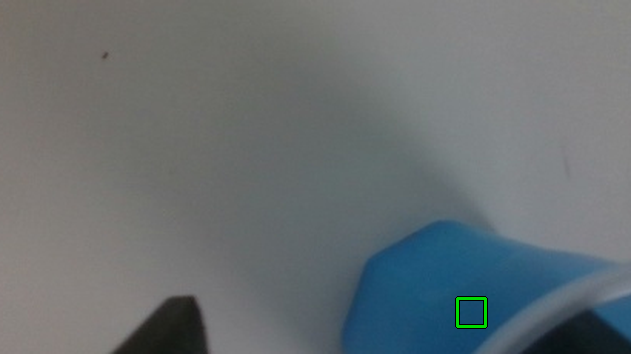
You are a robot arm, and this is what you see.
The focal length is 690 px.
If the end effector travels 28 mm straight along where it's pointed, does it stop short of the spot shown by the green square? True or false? False
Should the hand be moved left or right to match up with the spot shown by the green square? Right for the spot shown by the green square.
